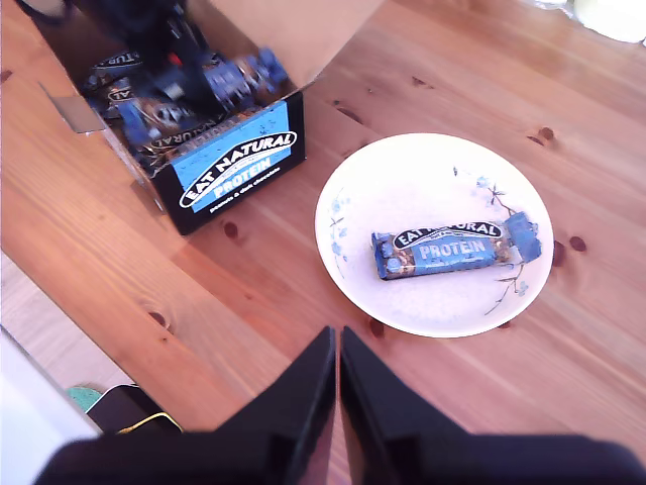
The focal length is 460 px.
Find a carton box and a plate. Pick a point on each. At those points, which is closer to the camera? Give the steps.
Carton box: pixel (203, 182), depth ≈ 36.8 cm
Plate: pixel (411, 181), depth ≈ 43.2 cm
Compare the depths: 36.8 < 43.2
Closer: carton box
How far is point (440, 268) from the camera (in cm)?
37.3
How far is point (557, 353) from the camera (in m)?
0.366
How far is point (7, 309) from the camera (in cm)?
114.9
